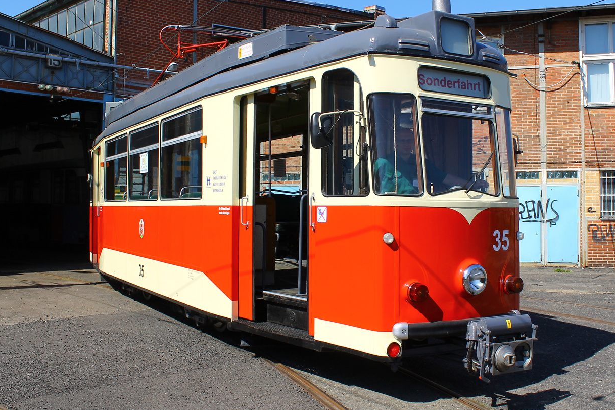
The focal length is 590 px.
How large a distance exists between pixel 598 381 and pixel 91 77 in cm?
1413

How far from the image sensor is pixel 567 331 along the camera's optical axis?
23.3 ft

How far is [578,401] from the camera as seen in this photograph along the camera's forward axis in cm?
475

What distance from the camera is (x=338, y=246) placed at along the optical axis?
15.7ft

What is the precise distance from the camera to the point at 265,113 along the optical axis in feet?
21.0

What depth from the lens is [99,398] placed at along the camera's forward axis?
4936 millimetres

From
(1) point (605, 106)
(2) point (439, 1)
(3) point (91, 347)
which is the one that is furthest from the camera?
(1) point (605, 106)

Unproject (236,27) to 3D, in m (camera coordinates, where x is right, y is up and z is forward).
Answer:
(-2.39, 5.98, 19.78)

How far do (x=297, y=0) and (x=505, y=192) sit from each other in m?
17.4

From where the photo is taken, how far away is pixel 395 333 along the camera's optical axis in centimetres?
436

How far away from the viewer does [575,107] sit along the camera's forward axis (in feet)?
50.1

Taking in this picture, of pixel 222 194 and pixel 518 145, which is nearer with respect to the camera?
pixel 518 145

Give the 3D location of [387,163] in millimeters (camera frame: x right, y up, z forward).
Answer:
(626, 323, 4538)

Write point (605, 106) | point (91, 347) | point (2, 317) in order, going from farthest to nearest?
point (605, 106), point (2, 317), point (91, 347)

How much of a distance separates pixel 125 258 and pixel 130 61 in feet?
30.9

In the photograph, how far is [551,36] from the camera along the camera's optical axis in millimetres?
15528

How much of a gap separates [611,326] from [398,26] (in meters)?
5.02

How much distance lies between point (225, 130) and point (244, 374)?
2360 millimetres

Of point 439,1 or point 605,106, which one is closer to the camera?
point 439,1

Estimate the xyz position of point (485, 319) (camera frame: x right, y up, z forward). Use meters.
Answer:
(1.37, -0.88, 4.48)

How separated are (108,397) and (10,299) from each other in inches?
245

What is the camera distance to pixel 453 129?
15.7 ft
